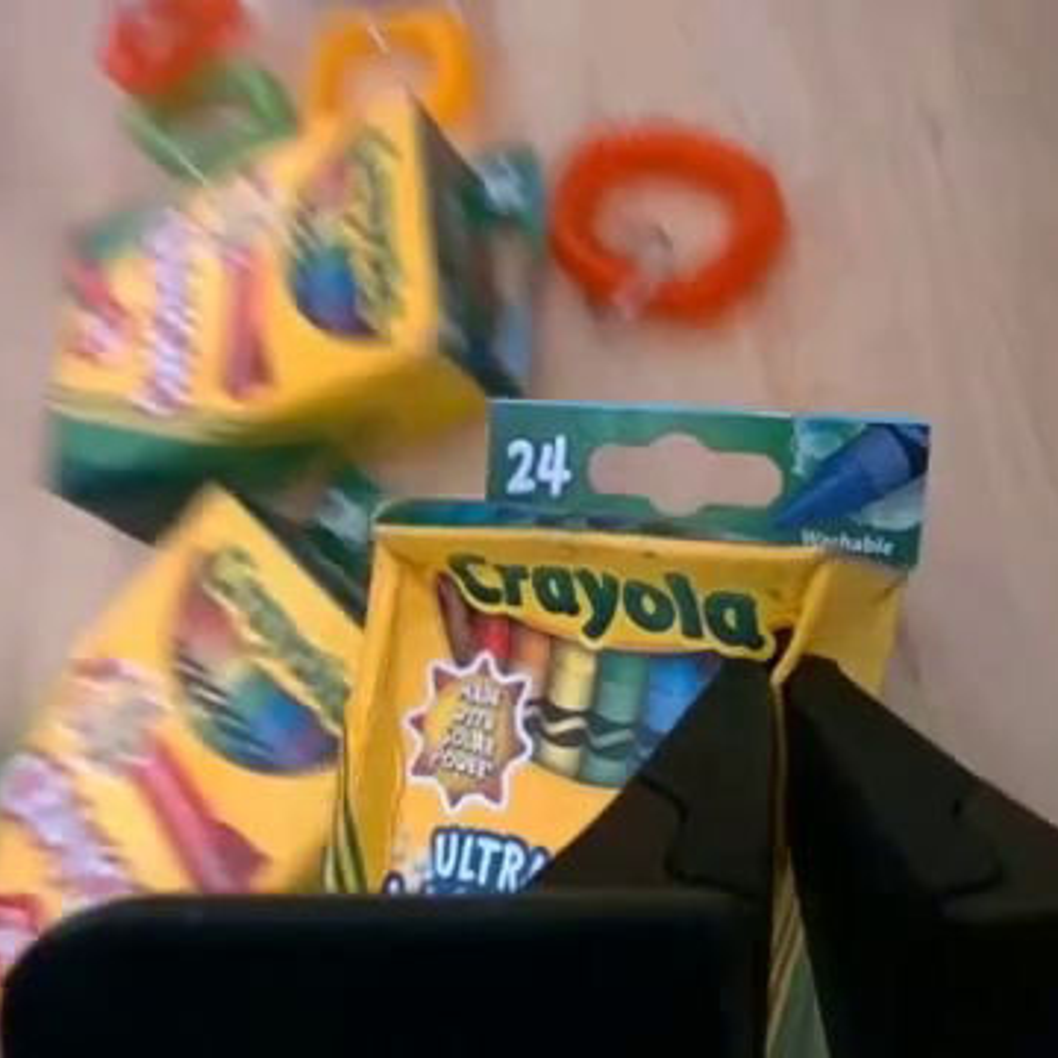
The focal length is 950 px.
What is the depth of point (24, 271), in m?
0.276
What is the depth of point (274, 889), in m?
0.171
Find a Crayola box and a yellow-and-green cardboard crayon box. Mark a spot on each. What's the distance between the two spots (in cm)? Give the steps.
Crayola box: pixel (292, 321), depth ≈ 21.0 cm
Yellow-and-green cardboard crayon box: pixel (565, 603), depth ≈ 11.7 cm
Difference across the image ≈ 9.0 cm
Depth difference = 21.0 − 11.7 = 9.3 cm
Straight-line distance = √(difference across the image² + depth difference²) = √(9.0² + 9.3²) = 12.9 cm
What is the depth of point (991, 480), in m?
0.177
